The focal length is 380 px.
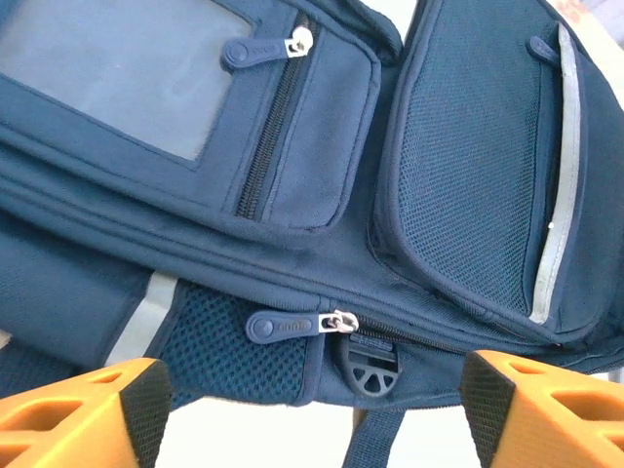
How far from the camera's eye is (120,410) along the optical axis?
72 millimetres

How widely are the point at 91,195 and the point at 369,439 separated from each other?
0.18 m

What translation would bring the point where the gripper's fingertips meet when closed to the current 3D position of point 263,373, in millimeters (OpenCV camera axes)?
(-17, 19, 47)

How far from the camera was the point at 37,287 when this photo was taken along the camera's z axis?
12.3cm

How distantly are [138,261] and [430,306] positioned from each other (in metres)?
0.12

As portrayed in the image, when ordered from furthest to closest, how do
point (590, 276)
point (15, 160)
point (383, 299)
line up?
1. point (590, 276)
2. point (383, 299)
3. point (15, 160)

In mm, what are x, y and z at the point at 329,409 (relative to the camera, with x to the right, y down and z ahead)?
(11, 97, 206)

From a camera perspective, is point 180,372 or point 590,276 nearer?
point 180,372

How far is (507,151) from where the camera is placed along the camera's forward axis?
21.6 cm

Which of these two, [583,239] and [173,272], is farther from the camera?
[583,239]

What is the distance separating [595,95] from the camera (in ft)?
0.85

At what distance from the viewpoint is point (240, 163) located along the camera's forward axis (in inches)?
6.09

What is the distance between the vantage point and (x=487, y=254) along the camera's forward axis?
185 millimetres

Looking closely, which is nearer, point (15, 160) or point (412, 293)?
point (15, 160)

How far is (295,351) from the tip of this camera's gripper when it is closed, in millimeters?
57

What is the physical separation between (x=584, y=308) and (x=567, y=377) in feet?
0.54

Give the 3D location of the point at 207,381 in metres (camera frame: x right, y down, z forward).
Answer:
(-0.035, 0.053, 0.133)

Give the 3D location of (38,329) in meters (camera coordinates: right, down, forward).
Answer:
(-0.089, 0.032, 0.124)

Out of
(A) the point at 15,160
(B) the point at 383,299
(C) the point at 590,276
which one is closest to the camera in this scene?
(A) the point at 15,160

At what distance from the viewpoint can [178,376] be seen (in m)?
0.13

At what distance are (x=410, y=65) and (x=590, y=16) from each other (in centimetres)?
49.1

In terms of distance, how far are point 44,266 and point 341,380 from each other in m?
0.12

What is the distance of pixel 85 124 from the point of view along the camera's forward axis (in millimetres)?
134

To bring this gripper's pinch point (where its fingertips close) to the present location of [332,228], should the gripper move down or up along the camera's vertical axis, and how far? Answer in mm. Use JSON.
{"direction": "up", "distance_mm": 35}

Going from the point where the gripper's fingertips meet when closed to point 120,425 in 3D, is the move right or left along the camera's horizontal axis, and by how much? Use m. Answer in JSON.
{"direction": "left", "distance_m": 0.037}

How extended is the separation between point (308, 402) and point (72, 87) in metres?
0.14

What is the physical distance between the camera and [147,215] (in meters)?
0.14
